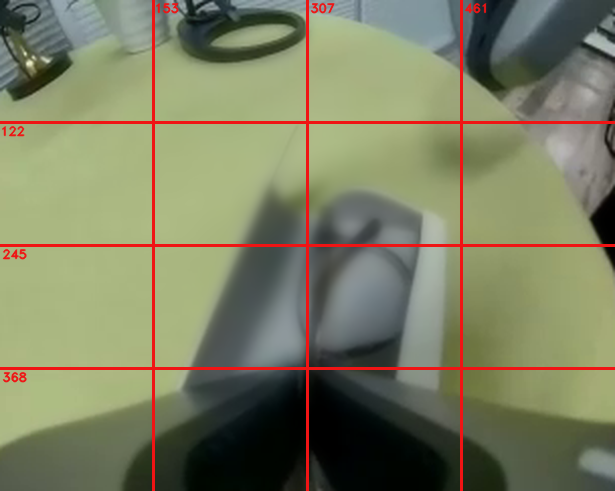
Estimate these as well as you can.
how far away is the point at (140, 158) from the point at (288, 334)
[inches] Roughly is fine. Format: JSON {"value_in": 7}
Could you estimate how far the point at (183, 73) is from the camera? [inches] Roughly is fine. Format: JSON {"value_in": 12}
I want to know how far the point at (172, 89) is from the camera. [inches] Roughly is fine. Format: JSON {"value_in": 11}
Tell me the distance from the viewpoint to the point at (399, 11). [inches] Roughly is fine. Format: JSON {"value_in": 47}
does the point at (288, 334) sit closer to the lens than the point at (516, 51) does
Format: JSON {"value": false}
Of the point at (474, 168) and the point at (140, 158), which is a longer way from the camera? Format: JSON {"value": "point at (140, 158)"}
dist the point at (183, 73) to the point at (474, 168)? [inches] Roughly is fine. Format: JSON {"value_in": 12}
